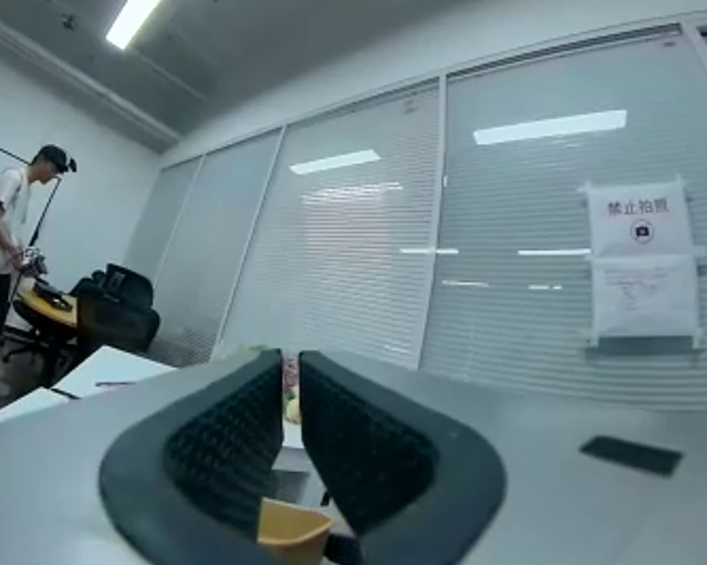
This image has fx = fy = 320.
* **camera-to-spot at pixel 321,66 distance (m):** 2.1
* **camera-to-spot at pixel 296,270 distance (m):** 1.8
* **camera-to-spot at pixel 351,83 distance (m):** 1.8
* **camera-to-spot at pixel 559,73 distance (m):** 1.1
* **camera-to-spot at pixel 402,105 distance (m):** 1.6
* **camera-to-spot at pixel 69,260 distance (m):** 2.9
